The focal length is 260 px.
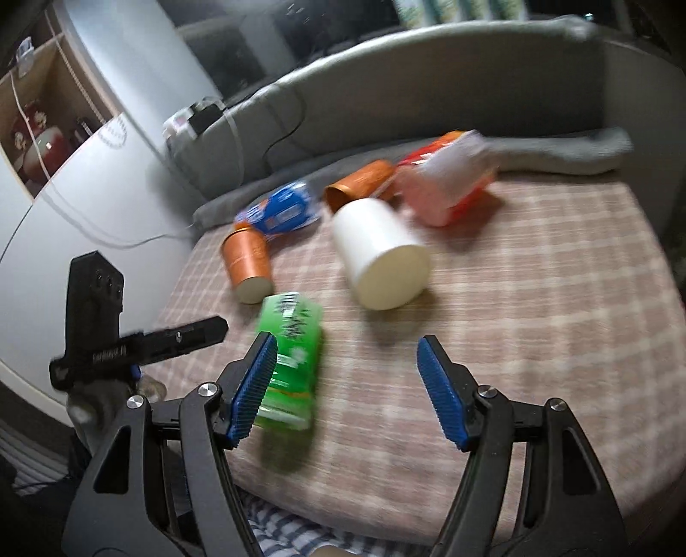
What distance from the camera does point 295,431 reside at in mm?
207

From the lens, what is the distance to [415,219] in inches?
12.18

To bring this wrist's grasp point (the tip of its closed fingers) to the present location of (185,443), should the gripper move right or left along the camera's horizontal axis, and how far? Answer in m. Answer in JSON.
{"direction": "left", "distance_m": 0.043}

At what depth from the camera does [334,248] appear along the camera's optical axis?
0.342 metres

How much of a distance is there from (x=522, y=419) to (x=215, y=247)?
55.1 centimetres

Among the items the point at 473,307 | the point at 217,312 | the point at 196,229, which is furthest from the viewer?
the point at 196,229

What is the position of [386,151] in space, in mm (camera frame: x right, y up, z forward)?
(60, 169, 344)

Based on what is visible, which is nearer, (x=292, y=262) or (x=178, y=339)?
(x=178, y=339)

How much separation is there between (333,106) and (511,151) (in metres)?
0.256

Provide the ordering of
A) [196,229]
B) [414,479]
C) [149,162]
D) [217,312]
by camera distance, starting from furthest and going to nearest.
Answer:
1. [196,229]
2. [149,162]
3. [217,312]
4. [414,479]

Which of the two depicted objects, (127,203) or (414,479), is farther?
(127,203)

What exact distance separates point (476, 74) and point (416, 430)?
1.301ft

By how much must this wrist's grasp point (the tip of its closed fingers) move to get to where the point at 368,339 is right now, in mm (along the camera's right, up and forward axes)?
(22, -28, 110)

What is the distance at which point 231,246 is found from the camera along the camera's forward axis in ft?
1.082

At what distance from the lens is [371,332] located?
0.797ft

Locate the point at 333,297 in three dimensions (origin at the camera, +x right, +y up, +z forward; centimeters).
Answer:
(-1.2, -2.9, 29.1)

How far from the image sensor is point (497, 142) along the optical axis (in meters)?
0.266

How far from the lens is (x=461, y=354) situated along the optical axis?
192 mm

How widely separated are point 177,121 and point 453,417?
62.3 cm

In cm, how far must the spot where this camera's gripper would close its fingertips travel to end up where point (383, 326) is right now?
11.9

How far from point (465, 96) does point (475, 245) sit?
0.684 ft

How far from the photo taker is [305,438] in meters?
0.199

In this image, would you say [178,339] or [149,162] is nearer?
[178,339]

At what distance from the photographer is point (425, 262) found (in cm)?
22.0

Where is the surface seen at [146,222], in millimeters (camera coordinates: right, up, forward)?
(-469, 115, 489)

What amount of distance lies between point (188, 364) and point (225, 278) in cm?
15.6

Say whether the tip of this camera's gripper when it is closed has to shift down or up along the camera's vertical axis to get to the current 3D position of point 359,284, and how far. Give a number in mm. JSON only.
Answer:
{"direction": "up", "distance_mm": 25}
